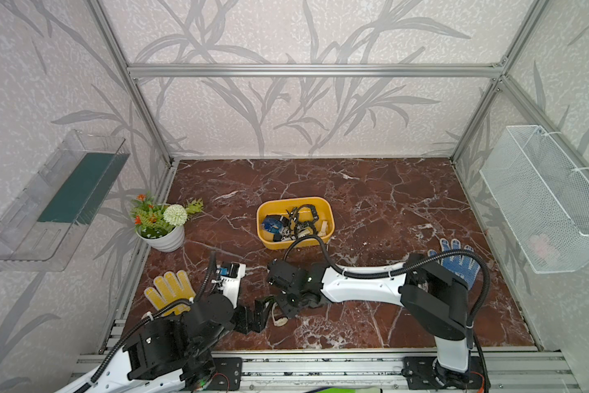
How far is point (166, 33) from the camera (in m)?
0.891
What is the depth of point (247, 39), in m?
0.907
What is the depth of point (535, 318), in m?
0.871
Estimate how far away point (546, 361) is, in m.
0.783
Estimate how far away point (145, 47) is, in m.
0.920
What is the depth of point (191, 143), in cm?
121.4
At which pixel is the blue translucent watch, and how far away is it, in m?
(273, 224), 0.974 m
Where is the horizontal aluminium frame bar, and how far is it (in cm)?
(135, 70), 94.7 cm
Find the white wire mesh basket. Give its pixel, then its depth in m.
(548, 221), 0.799 m
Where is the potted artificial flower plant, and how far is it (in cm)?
(162, 228), 90.1 cm
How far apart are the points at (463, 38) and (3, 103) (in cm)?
114.8
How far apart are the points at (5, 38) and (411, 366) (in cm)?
114.0
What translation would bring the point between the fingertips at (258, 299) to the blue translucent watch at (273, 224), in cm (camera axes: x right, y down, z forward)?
1.6, -15.1, 24.5
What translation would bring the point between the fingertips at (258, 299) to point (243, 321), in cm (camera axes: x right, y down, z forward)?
-1.8, 0.6, -10.4
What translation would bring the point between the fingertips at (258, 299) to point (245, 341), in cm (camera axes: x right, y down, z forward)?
-4.6, 13.9, 7.6
